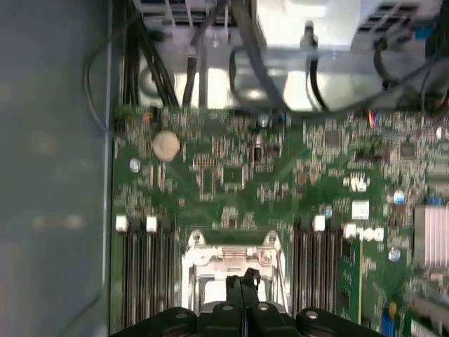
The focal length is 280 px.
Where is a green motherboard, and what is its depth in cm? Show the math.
Location: (342, 186)
Edges: (115, 219), (415, 223)
Span in pixels = √((415 − 115)² + (223 − 219)²) = 300 px
True span ≈ 22.0 cm
Depth = focal length × true span ÷ span in pixels = 280 × 22.0 ÷ 300 = 20.5 cm
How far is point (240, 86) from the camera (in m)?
0.221
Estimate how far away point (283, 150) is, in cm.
20.8
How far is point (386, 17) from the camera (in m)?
0.196
